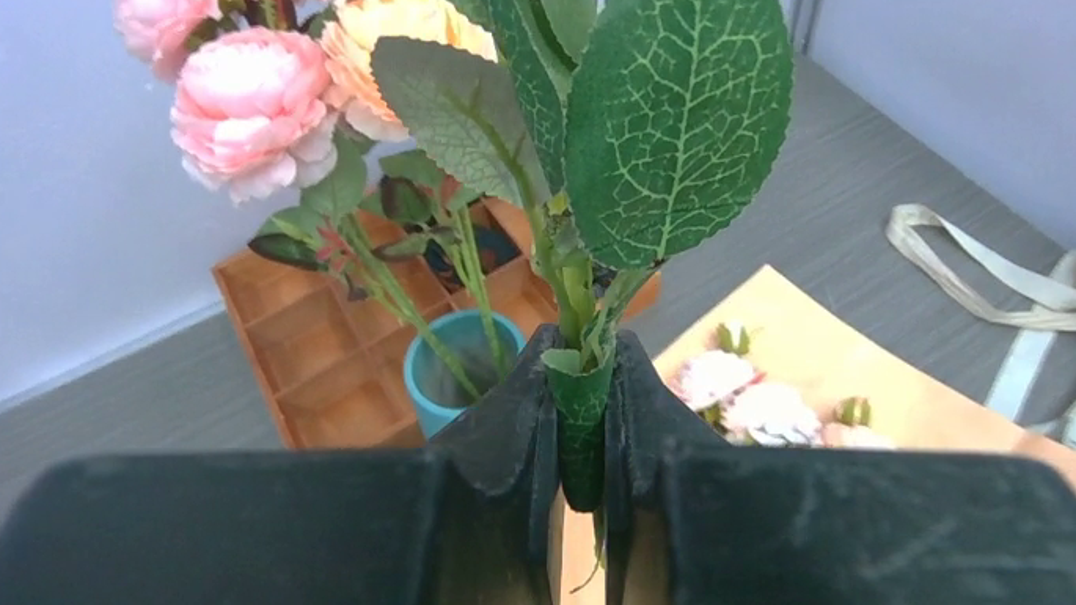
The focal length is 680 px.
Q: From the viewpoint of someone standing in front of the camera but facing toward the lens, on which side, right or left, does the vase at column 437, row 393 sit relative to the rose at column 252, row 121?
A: left
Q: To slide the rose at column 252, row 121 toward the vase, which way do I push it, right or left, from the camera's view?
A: right
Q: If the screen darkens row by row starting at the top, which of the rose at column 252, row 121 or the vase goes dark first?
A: the rose
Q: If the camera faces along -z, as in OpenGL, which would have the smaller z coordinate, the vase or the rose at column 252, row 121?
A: the vase
